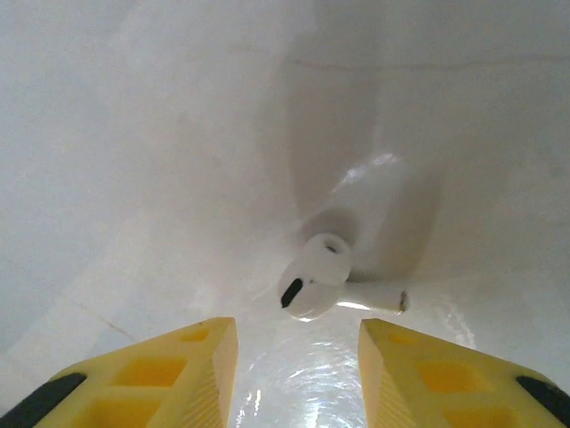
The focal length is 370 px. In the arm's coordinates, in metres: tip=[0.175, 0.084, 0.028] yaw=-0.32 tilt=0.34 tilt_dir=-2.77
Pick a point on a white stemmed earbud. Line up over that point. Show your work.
White stemmed earbud: pixel (319, 279)
Where the gripper would land: (300, 327)
Offset right in the image ≈ 0.003 m
Offset up in the image ≈ 0.016 m
Image right, in the arm's axes = (cos(yaw), sin(yaw)) = (cos(-0.32), sin(-0.32)) = (0.949, -0.315)
Image up, in the arm's axes = (-sin(yaw), cos(yaw)) = (0.315, 0.949)
Move = offset right · image right + offset up · image up = 0.003 · (0.949, -0.315) + 0.016 · (0.315, 0.949) = (0.008, 0.014) m
Goal = tip + move = (0.175, 0.084) + (0.008, 0.014) = (0.183, 0.098) m
Length of the move = √(0.008² + 0.014²) = 0.016 m
Already lined up (within 0.02 m)? 0.016 < 0.02, so yes
